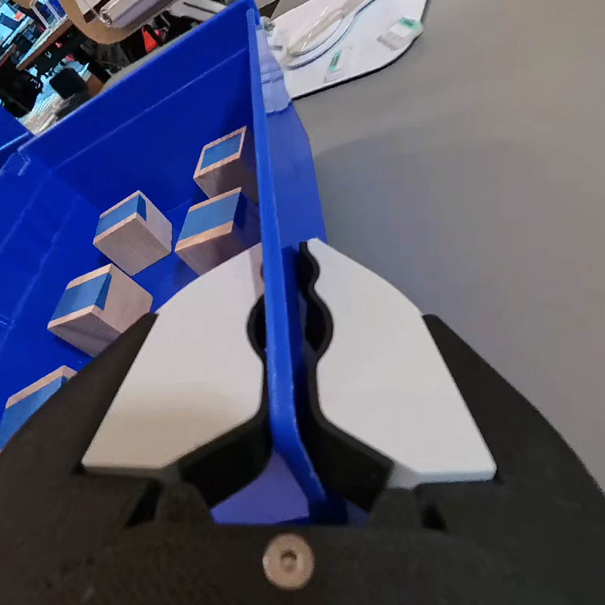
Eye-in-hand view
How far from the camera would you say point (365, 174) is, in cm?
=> 27.9 cm.
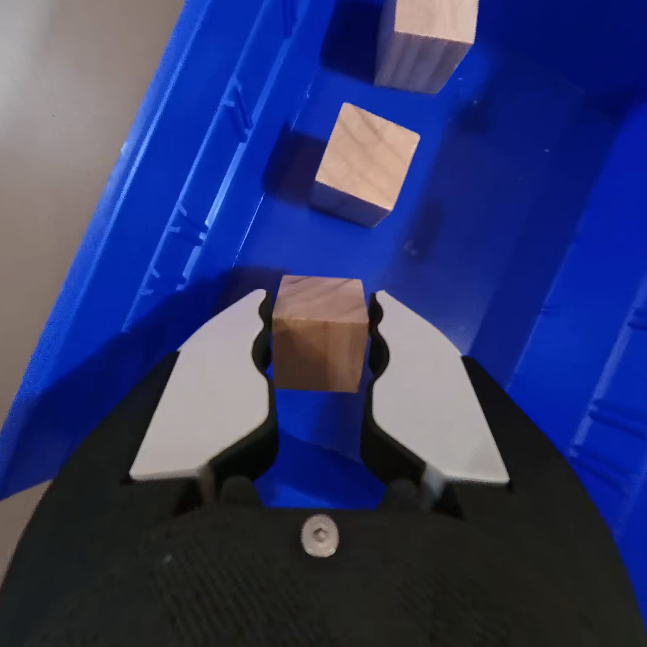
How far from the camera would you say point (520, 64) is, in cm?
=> 18.7 cm.
